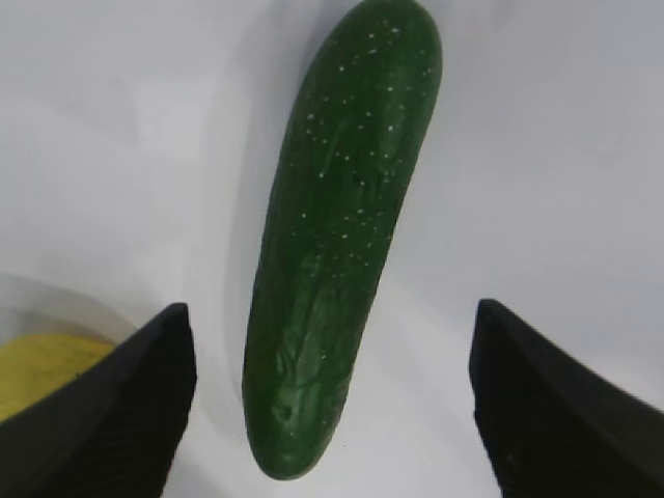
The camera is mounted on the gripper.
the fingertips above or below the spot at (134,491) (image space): above
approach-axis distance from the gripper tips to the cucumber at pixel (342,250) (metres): 0.04
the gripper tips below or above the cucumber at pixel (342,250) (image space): below
